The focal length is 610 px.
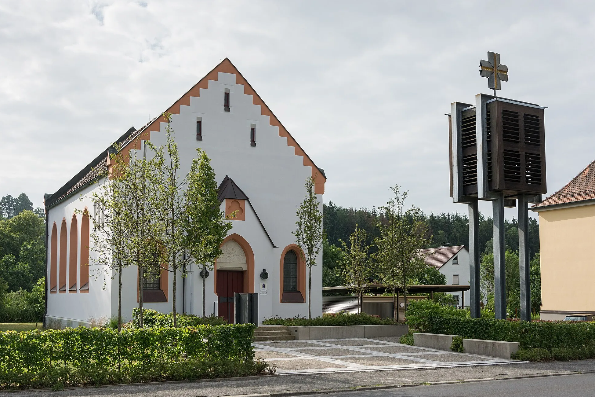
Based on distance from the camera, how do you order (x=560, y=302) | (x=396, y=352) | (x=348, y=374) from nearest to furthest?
(x=348, y=374) → (x=396, y=352) → (x=560, y=302)

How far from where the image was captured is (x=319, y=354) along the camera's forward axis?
1918 cm

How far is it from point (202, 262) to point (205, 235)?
3.71 ft

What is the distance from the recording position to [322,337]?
24.5m

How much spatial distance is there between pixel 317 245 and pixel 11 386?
694 inches

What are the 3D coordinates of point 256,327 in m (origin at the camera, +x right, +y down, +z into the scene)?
(-1.04, 3.23, 15.41)

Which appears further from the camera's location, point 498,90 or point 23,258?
point 23,258

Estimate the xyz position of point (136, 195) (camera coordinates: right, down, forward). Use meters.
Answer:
(-4.61, -0.09, 17.54)

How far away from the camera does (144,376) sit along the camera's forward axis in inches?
512

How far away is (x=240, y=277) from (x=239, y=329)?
13.9 m

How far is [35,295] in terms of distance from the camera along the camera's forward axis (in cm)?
5031

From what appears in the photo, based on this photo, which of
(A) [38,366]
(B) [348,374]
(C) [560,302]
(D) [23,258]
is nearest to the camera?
(A) [38,366]

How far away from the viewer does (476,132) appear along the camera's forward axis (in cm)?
1966

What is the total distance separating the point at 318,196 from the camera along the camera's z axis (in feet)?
101

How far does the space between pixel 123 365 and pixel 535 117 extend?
48.8ft

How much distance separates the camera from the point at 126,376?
12810 millimetres

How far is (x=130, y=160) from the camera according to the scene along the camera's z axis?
62.6 feet

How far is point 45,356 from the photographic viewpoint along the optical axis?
12458mm

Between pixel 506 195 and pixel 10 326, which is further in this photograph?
pixel 10 326

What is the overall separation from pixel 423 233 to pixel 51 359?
19.4 metres

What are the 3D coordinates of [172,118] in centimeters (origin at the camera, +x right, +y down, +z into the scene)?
(-568, -363, 2787)

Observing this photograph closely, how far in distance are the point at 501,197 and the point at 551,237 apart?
1529 centimetres

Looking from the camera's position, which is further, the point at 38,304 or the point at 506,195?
the point at 38,304
